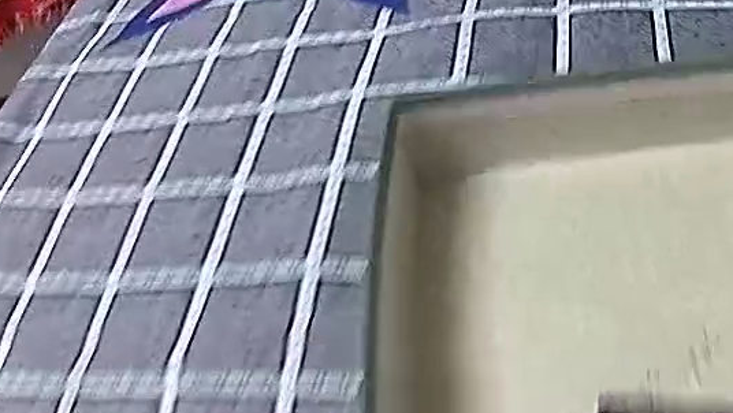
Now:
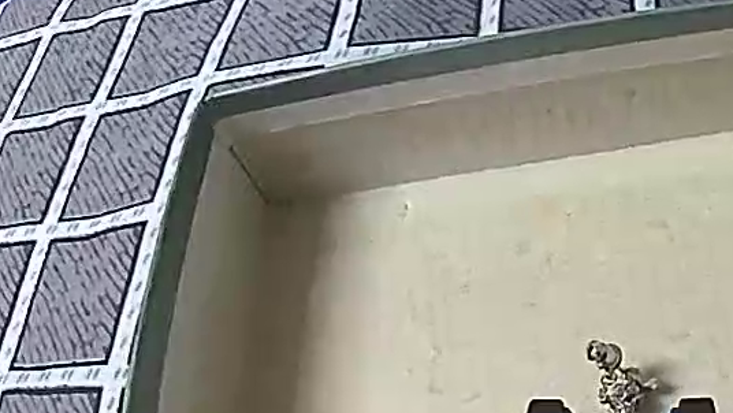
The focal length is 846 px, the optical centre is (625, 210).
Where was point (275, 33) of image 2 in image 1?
[409, 66]
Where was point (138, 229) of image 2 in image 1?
[319, 188]
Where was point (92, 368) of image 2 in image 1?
[289, 270]
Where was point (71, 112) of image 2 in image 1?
[244, 112]
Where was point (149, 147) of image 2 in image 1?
[319, 138]
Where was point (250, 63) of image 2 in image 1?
[393, 84]
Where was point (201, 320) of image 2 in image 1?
[406, 215]
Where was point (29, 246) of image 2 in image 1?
[222, 199]
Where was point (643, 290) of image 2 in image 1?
[668, 219]
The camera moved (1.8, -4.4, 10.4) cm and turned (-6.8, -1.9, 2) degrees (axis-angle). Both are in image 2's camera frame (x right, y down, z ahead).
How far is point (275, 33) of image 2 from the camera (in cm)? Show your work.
Match in image 1: (409, 66)
Lens distortion: too large to triangulate
Depth by eye: about 21.4 cm
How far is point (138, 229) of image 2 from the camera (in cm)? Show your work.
Match in image 1: (319, 188)
Lens distortion: too large to triangulate
Depth by eye: about 17.7 cm
